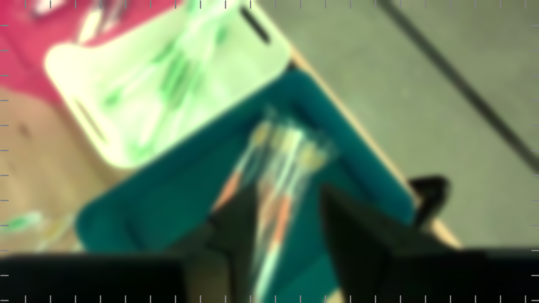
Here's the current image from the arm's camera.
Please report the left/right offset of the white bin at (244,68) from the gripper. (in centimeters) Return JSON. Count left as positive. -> {"left_cm": 4.1}
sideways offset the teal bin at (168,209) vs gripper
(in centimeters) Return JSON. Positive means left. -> {"left_cm": 11.7}
